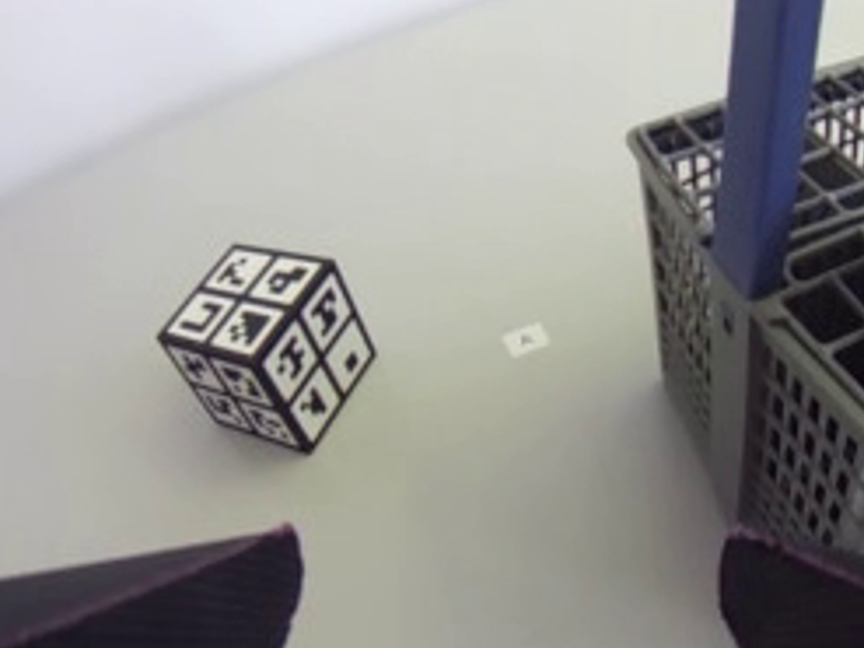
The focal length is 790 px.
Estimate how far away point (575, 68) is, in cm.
51.0
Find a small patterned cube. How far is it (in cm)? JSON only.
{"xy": [267, 341], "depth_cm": 29.8}
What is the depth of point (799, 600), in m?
0.092
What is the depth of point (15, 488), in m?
0.353
